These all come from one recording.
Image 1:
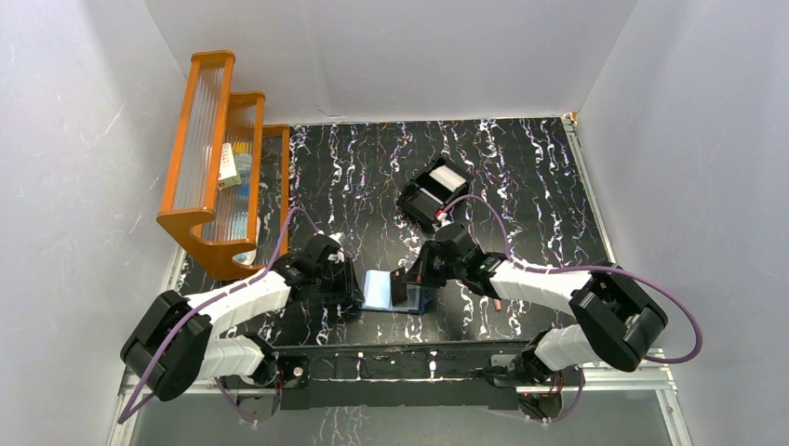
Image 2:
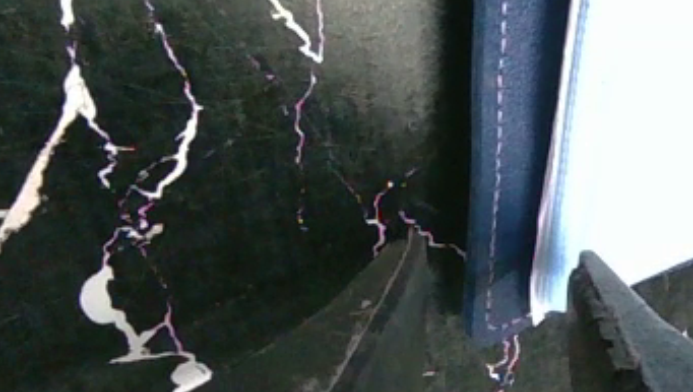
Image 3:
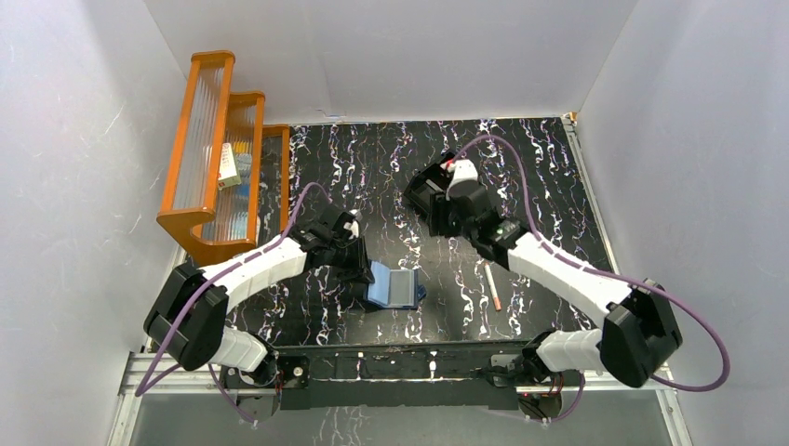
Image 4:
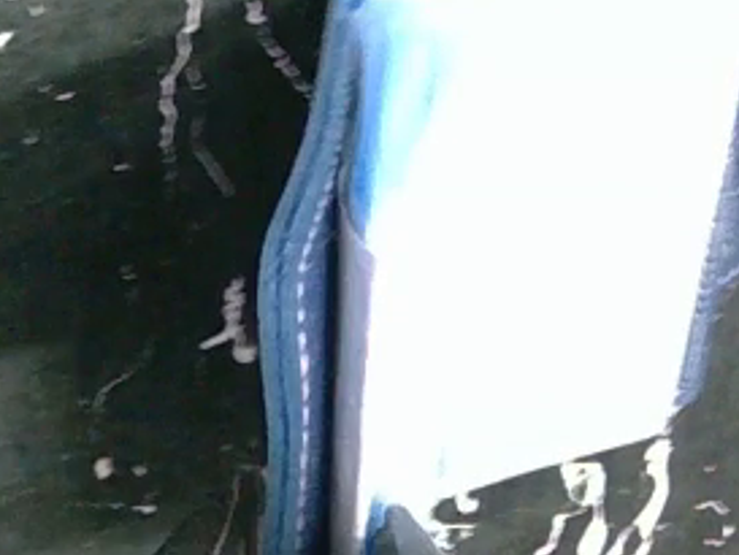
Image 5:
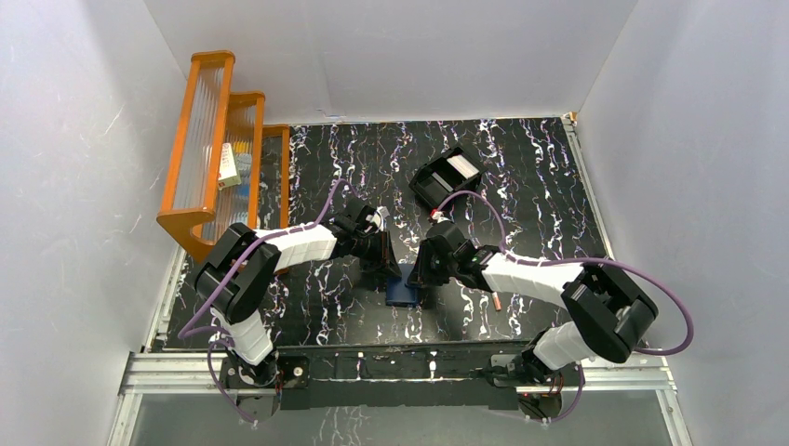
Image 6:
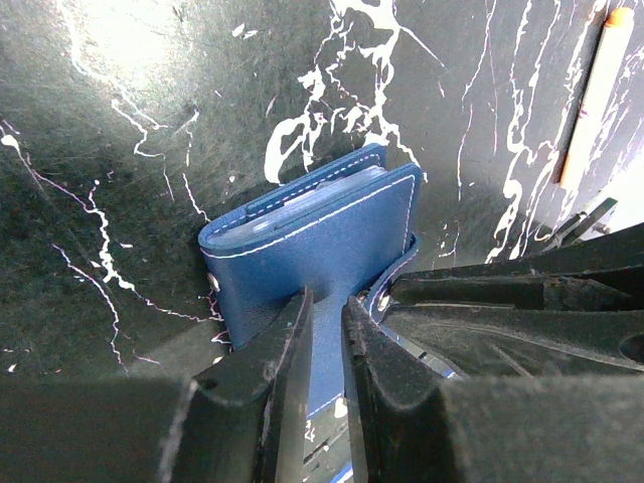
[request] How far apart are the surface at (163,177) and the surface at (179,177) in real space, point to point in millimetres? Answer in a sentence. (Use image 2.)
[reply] The segment joining the surface at (163,177) and the surface at (179,177) has a length of 2mm.
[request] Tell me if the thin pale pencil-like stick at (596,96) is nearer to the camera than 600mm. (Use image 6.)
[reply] yep
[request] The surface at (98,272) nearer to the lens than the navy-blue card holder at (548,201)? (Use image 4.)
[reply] yep
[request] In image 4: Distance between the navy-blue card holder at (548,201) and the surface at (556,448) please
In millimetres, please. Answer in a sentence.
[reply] From the navy-blue card holder at (548,201) to the surface at (556,448) it is 56mm.
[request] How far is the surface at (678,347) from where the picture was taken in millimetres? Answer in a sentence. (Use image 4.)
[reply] The surface at (678,347) lies at roughly 230mm from the camera.
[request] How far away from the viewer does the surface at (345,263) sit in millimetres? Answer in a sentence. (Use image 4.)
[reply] The z-distance from the camera to the surface at (345,263) is 137mm.
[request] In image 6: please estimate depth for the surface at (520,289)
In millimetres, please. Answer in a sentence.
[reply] From the lens, the surface at (520,289) is about 146mm away.
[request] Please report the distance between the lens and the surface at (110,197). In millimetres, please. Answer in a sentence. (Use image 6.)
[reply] The surface at (110,197) lies at roughly 104mm from the camera.
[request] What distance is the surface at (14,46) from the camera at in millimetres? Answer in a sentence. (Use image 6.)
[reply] The camera's distance to the surface at (14,46) comes out to 78mm.
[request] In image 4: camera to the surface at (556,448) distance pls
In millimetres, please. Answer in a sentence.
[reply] The range from the camera to the surface at (556,448) is 228mm.
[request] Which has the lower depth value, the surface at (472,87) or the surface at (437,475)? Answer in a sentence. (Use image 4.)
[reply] Measured from the camera, the closer of the surface at (472,87) and the surface at (437,475) is the surface at (472,87).
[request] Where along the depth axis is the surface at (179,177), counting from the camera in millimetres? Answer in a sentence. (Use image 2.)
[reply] The surface at (179,177) is at a depth of 132mm.
